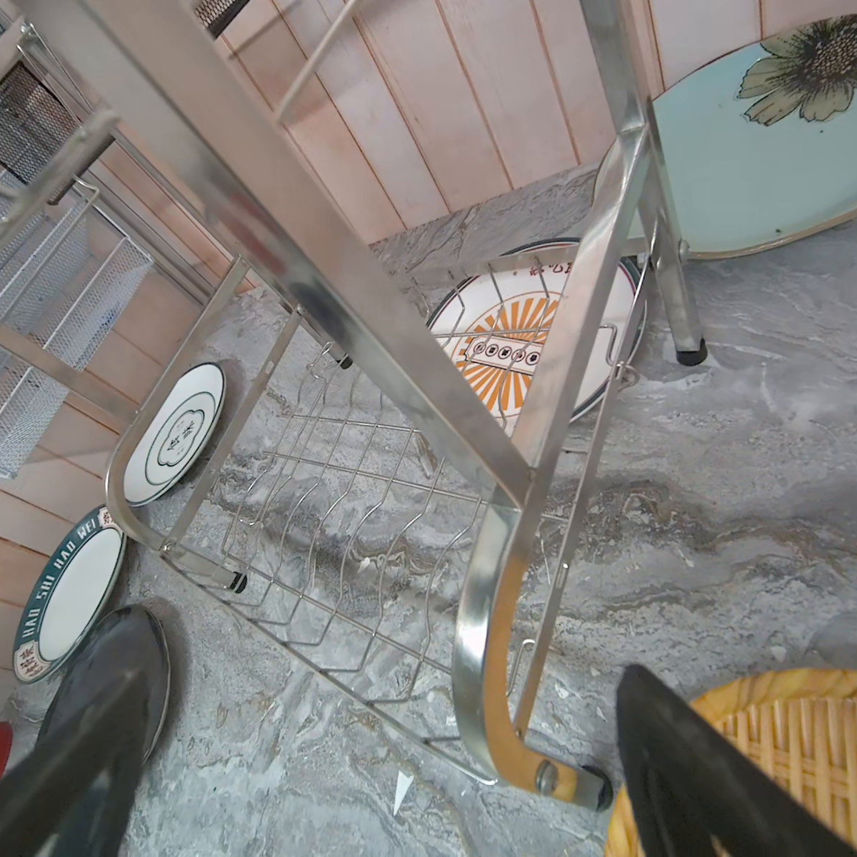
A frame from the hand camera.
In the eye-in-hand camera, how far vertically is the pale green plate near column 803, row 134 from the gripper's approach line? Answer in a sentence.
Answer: The gripper's vertical error to the pale green plate near column 803, row 134, expressed in its own frame, is 10.3 cm up.
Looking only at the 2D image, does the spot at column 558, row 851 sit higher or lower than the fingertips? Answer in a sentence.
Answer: The spot at column 558, row 851 is lower in the 2D image.
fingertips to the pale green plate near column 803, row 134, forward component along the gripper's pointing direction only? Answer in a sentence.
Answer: The along-axis distance from the fingertips to the pale green plate near column 803, row 134 works out to 30.1 cm.
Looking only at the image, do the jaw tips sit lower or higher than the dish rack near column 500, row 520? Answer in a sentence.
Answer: In the image, the jaw tips appear lower than the dish rack near column 500, row 520.
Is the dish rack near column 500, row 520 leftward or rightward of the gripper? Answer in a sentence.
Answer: To center on the dish rack near column 500, row 520, the arm must translate right.
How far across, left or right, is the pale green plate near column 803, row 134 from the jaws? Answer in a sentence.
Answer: The left/right displacement of the pale green plate near column 803, row 134 relative to the tool tip is 28.7 cm to the right.
